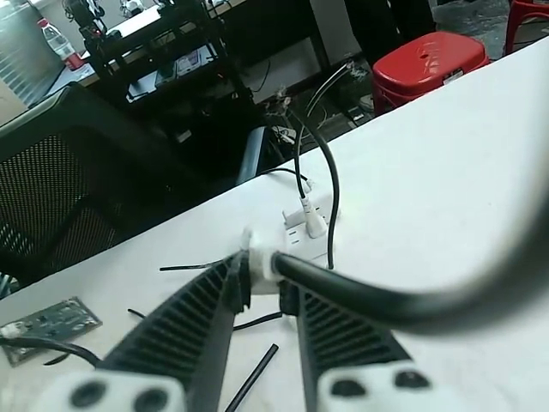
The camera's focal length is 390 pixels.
point (355,145) observed depth - 43 centimeters
depth to point (172,184) - 53 centimeters
the red stool at (429,64) observed depth - 97 centimeters
